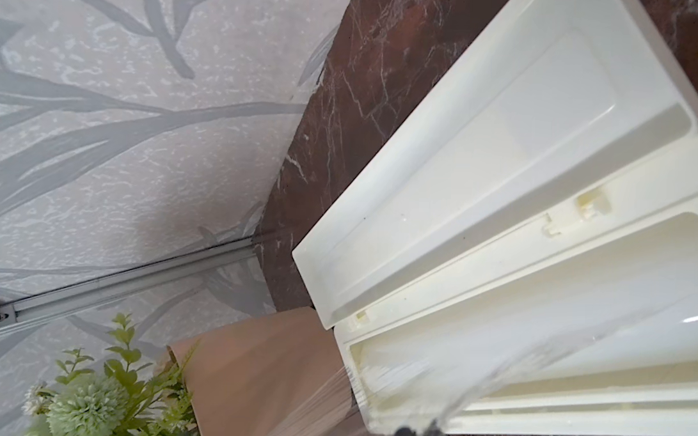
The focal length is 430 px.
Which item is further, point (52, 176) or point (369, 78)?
point (52, 176)

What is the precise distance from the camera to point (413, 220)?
26.3cm

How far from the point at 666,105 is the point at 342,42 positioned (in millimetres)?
343

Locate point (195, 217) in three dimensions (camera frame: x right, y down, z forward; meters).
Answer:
(-0.233, -0.003, 0.722)

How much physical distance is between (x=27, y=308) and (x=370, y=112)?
0.630 meters

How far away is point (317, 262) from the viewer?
38.4 cm

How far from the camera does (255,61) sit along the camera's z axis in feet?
1.528

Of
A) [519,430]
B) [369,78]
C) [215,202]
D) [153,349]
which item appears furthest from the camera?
[153,349]

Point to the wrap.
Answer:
(306, 431)

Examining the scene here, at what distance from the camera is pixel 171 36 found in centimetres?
40.4

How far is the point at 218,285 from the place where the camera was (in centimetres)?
85.3

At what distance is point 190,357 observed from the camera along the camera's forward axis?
1.685ft

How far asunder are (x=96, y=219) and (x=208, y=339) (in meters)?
0.223

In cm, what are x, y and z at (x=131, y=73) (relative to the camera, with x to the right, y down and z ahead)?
(-19.5, -12.5, 42.9)

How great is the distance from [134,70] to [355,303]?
0.937 feet

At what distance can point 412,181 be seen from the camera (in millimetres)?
254

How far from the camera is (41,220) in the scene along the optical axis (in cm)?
57.8

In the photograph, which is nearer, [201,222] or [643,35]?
[643,35]
